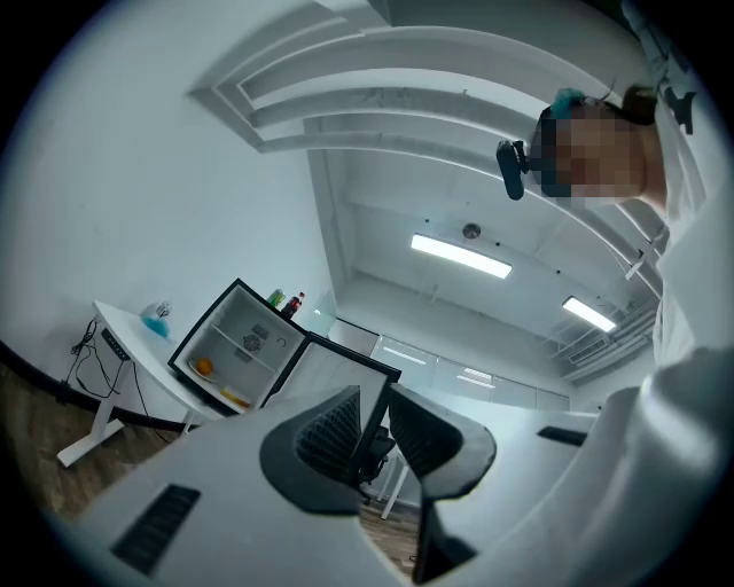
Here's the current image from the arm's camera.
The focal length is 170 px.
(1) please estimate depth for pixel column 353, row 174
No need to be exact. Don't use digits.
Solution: seventy-eight inches
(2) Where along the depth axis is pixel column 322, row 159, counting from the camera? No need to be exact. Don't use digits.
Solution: sixty-four inches
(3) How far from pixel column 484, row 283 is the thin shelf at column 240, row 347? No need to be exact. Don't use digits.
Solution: one hundred sixteen inches
